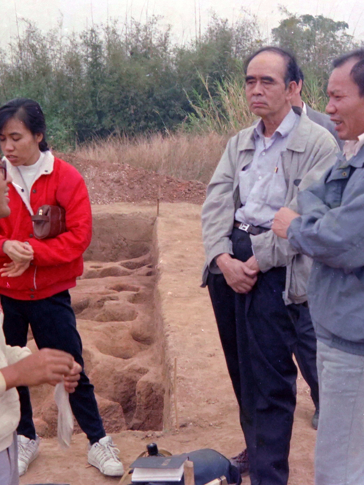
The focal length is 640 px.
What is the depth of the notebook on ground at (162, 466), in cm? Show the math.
Endpoints: (131, 465), (183, 463)
Physical size: about 19.8 cm
Size in pixels = sqrt((183 - 131)^2 + (465 - 463)^2) = 52 px
Distance = focal length * physical size / size in pixels = 640 * 19.8 / 52 = 243.7 cm
